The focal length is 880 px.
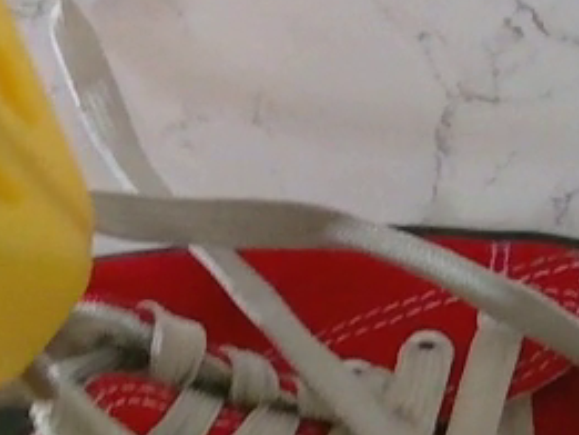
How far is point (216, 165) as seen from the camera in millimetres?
222

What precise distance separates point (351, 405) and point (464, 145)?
96 mm

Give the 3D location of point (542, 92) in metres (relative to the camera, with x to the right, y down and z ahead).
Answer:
(0.065, -0.033, 0.237)

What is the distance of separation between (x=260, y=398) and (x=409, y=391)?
1.13 inches

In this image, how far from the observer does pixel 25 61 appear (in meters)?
0.065

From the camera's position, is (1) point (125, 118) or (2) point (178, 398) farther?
(1) point (125, 118)

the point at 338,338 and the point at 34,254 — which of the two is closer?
the point at 34,254

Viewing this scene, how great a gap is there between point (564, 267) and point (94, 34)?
0.429 ft

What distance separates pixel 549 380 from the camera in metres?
0.173

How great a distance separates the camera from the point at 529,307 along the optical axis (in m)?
0.177

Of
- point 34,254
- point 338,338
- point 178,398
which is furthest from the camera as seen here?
point 338,338

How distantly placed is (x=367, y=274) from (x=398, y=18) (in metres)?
0.086

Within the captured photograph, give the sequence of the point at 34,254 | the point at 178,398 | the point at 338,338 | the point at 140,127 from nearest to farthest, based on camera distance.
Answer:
the point at 34,254 < the point at 178,398 < the point at 338,338 < the point at 140,127

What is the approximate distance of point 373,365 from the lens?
6.82 inches

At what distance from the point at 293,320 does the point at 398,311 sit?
25 millimetres

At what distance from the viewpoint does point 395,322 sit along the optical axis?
0.593 feet

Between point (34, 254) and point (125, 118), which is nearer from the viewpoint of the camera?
point (34, 254)

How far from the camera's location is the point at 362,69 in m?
0.234

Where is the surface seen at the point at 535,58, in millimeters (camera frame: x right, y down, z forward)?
(65, -43, 240)

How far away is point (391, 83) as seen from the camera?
23.4cm

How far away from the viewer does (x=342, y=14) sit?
0.783 feet

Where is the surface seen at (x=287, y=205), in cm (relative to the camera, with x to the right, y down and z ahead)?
(-0.1, -0.3, 18.8)

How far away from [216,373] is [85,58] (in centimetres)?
11.3
